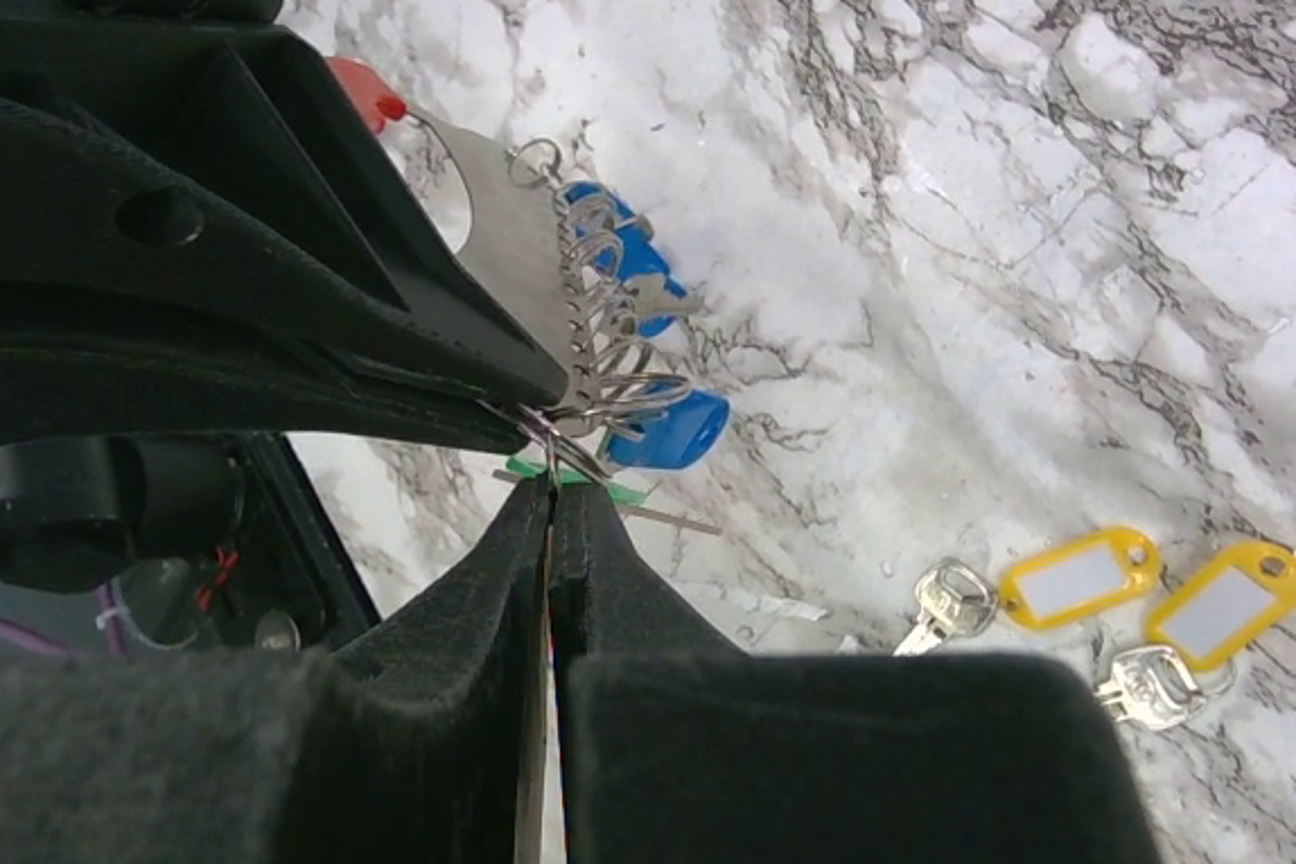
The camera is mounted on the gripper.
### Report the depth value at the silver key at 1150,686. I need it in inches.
That's 10.6 in.

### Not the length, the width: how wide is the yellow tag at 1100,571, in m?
My estimate is 0.022 m.

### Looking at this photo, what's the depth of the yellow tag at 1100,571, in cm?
Roughly 27.6 cm from the viewpoint.

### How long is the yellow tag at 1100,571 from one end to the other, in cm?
Around 4.8 cm, longest side.

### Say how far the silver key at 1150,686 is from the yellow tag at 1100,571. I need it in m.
0.036 m or so.

